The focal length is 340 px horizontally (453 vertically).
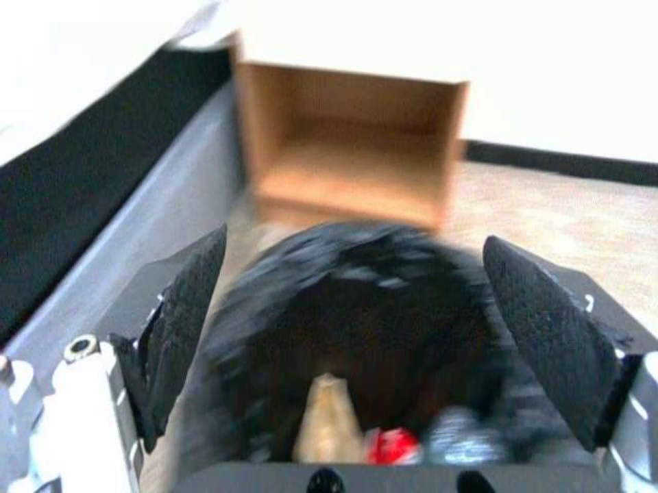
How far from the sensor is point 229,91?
73.7cm

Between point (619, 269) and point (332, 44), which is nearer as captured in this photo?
point (332, 44)

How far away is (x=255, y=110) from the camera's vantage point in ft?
2.119

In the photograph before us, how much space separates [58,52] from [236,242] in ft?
1.471

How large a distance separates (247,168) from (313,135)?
18.0 cm

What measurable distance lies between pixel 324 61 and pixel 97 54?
0.325m

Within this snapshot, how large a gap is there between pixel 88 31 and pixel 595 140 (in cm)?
104.0

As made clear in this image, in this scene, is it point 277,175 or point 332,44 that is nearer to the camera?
point 332,44

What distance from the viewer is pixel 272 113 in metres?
0.745

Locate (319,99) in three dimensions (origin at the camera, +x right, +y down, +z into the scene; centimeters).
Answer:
(-2.6, -29.8, 91.5)

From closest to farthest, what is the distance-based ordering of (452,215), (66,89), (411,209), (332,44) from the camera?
(66,89), (332,44), (411,209), (452,215)

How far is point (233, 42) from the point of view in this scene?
0.576 meters

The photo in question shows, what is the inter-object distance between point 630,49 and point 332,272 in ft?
2.749

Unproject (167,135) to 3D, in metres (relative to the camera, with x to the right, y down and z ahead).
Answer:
(-0.274, -0.140, 0.567)

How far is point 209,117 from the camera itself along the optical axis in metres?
0.665

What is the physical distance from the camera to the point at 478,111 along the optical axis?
0.864 m

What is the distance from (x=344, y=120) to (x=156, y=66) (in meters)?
0.502

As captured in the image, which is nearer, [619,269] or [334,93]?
[619,269]

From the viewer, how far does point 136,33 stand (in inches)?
15.27

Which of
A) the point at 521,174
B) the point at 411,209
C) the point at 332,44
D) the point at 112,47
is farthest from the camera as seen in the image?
the point at 521,174

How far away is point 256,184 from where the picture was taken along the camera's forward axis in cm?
71.7

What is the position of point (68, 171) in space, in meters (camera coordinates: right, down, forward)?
(-0.305, -0.065, 0.389)

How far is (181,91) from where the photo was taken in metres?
0.593
